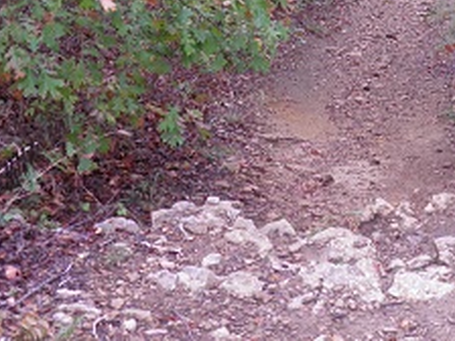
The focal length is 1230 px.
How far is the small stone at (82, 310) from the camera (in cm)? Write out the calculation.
Opposite edges: (57, 306), (101, 312)
Physical size ≈ 15.3 cm
Apparent size = √((101 − 57)² + (312 − 306)²) = 44 px
Distance from the camera = focal length × physical size ÷ apparent size = 1230 × 15.3 ÷ 44 = 427.7 cm
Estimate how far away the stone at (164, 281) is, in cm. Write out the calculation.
Opposite edges: (148, 278), (177, 278)
Physical size ≈ 8.6 cm
Apparent size = 177 − 148 = 29 px
Distance from the camera = focal length × physical size ÷ apparent size = 1230 × 8.6 ÷ 29 = 364.8 cm
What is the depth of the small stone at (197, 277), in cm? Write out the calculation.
Opposite edges: (177, 278), (217, 278)
Physical size ≈ 14.7 cm
Apparent size = 217 − 177 = 40 px
Distance from the camera = focal length × physical size ÷ apparent size = 1230 × 14.7 ÷ 40 = 452.0 cm
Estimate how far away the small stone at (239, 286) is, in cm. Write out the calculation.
Opposite edges: (220, 284), (264, 284)
Physical size ≈ 16.2 cm
Apparent size = 264 − 220 = 44 px
Distance from the camera = focal length × physical size ÷ apparent size = 1230 × 16.2 ÷ 44 = 452.9 cm
